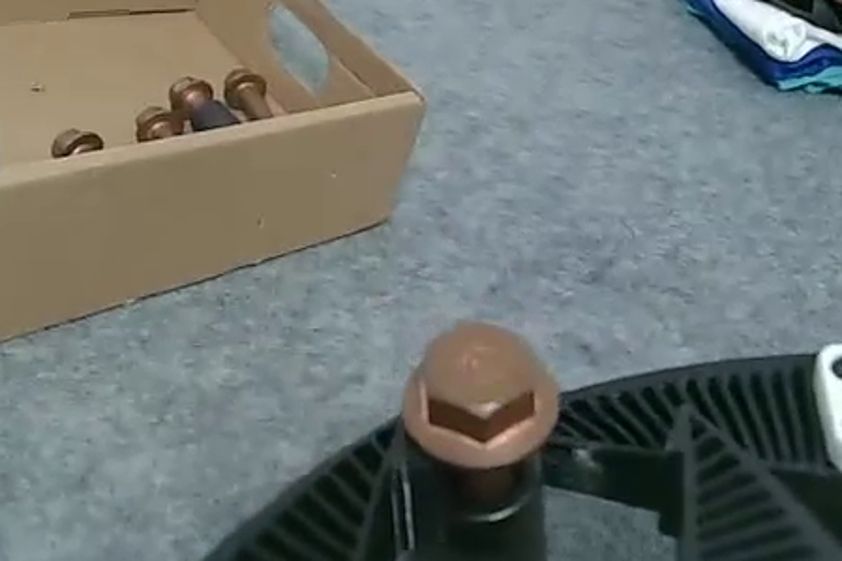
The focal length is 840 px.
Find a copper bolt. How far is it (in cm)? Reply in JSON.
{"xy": [158, 121], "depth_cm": 36.0}
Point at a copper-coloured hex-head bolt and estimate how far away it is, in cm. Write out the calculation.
Location: (482, 398)
Opposite edges: (447, 463), (518, 337)
Span in pixels = sqrt((518 - 447)^2 + (463 - 337)^2) = 145 px
Physical span ≈ 1.9 cm
Distance = focal length * physical span / span in pixels = 840 * 1.9 / 145 = 11.0 cm
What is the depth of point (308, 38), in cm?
47.5
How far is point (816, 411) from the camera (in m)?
0.147
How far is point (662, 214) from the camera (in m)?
0.461
